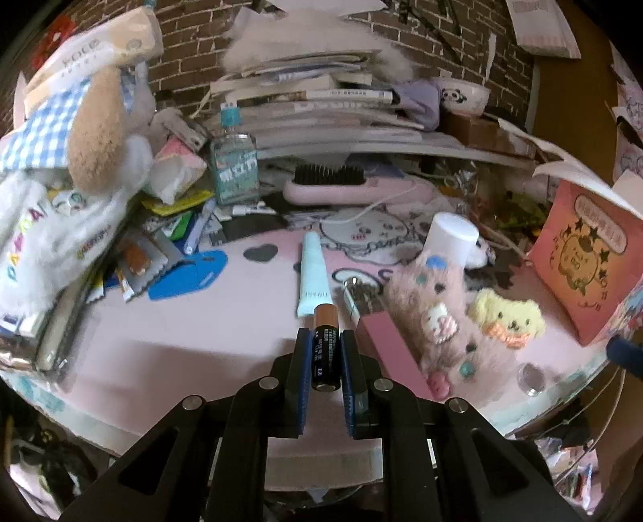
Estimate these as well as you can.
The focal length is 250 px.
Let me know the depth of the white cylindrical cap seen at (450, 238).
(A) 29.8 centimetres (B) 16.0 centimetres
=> (B)
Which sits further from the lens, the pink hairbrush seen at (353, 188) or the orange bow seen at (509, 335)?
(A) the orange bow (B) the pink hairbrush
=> (B)
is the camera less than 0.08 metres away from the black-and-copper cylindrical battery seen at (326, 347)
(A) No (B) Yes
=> (A)
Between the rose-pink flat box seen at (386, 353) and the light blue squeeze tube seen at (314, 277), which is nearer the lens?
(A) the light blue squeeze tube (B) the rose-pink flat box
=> (B)
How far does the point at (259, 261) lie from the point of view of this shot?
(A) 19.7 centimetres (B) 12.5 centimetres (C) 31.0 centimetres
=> (A)
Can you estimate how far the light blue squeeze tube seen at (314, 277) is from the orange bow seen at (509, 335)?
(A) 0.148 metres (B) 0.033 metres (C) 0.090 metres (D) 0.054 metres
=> (A)
